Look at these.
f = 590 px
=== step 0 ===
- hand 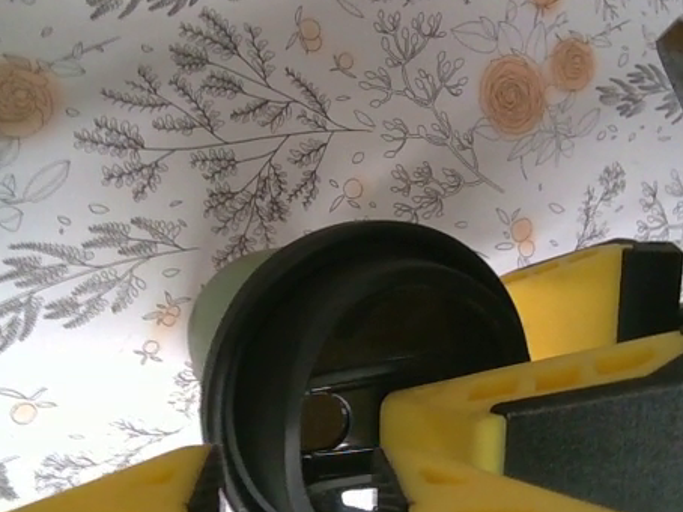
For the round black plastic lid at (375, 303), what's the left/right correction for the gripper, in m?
right by 0.017
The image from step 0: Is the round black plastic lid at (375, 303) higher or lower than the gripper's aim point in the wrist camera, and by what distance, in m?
up by 0.006
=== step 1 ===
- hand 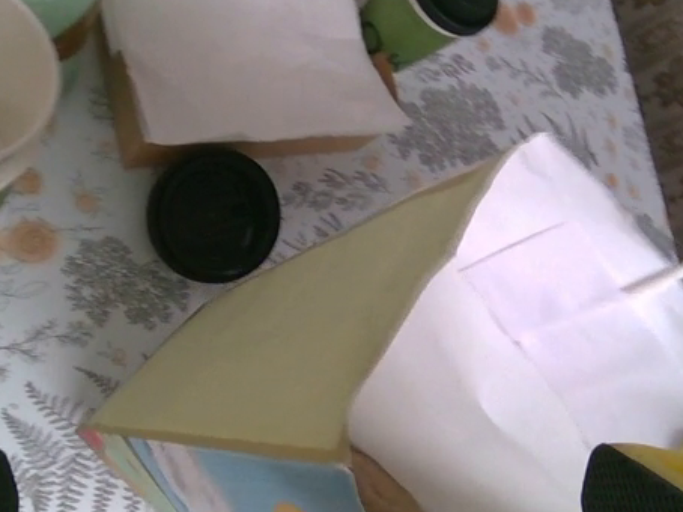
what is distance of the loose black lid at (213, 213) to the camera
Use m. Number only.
0.404
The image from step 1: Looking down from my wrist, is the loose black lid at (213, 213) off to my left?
Yes.
